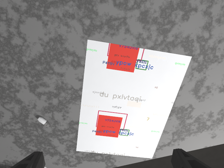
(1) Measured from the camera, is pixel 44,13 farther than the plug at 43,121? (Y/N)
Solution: N.
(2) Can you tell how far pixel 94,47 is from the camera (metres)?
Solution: About 0.336 m.
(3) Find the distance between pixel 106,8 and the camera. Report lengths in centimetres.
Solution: About 30.6 cm.
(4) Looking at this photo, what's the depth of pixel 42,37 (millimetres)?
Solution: About 326 mm.
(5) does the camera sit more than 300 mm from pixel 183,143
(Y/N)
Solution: Y.
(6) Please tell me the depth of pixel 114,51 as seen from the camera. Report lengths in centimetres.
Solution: About 34.1 cm.
